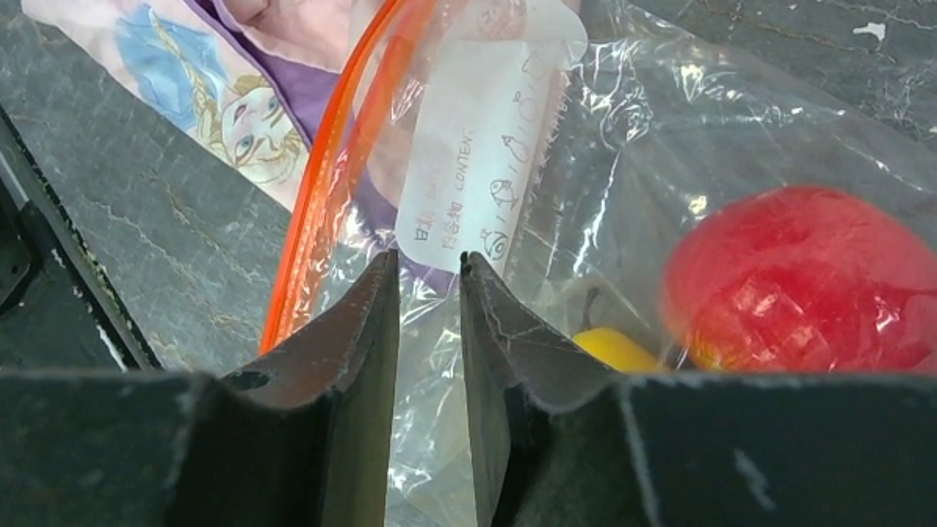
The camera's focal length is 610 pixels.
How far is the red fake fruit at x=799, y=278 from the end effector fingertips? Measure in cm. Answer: 10.7 centimetres
